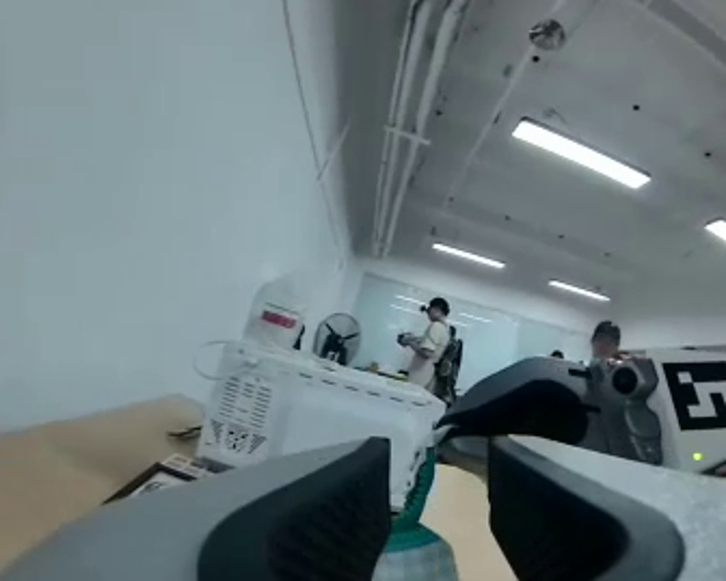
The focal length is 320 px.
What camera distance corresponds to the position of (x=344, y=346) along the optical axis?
15.352 ft

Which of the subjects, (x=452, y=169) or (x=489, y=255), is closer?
(x=452, y=169)

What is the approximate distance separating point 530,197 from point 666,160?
1882 millimetres

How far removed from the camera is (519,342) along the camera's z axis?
512.1cm

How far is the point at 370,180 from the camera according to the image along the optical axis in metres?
4.18

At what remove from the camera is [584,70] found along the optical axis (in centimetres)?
198.3

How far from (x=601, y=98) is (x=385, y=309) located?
4.39m

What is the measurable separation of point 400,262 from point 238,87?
4862 mm

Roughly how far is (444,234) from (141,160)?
5.19 metres

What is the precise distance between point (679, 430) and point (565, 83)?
323.0cm

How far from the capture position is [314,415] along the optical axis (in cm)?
59.9

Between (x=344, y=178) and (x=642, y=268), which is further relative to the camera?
(x=642, y=268)

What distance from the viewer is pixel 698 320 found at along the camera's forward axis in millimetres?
3145

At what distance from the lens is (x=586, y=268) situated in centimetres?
512.2

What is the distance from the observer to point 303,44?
128.6 cm

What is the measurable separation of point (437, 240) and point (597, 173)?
9.316ft

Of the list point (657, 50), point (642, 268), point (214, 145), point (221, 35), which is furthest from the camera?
point (642, 268)

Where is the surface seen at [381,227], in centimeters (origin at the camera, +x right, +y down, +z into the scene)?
(24.2, -87.6, 451.2)

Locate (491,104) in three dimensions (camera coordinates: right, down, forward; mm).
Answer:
(1236, -1910, 2840)

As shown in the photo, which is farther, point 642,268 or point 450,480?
point 642,268

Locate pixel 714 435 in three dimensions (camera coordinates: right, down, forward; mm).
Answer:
(179, 82, 102)

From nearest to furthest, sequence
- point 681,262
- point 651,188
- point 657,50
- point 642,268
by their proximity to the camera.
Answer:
point 657,50 < point 651,188 < point 681,262 < point 642,268

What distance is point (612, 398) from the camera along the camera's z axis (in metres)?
0.16
